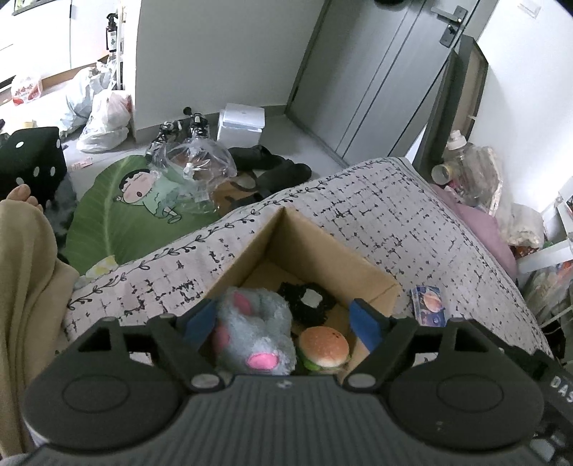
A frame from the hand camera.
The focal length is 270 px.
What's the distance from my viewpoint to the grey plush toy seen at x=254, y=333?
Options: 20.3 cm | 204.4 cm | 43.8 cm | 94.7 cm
20.3 cm
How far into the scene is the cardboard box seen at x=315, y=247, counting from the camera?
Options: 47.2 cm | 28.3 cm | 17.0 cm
28.3 cm
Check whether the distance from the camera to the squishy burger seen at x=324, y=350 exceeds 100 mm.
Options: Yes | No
Yes
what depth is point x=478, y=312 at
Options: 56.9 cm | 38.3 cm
38.3 cm
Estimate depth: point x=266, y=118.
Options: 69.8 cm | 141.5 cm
141.5 cm
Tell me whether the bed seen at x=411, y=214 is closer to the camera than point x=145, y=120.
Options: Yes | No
Yes
